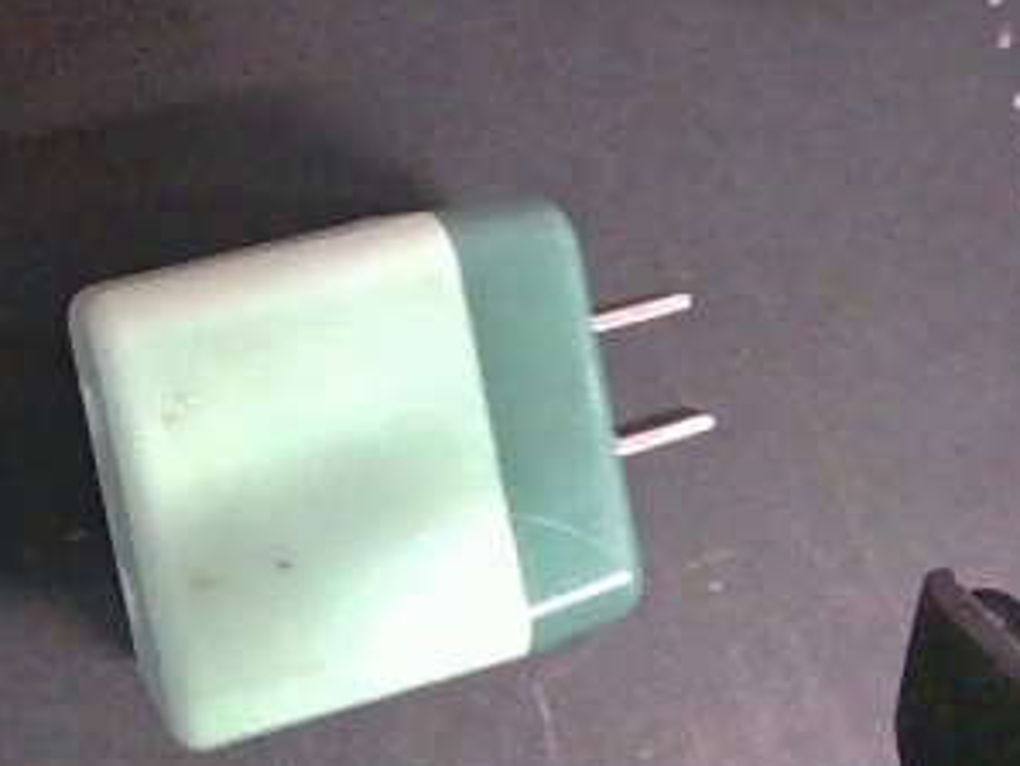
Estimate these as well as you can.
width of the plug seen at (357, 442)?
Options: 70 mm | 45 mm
45 mm
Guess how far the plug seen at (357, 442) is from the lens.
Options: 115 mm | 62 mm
115 mm
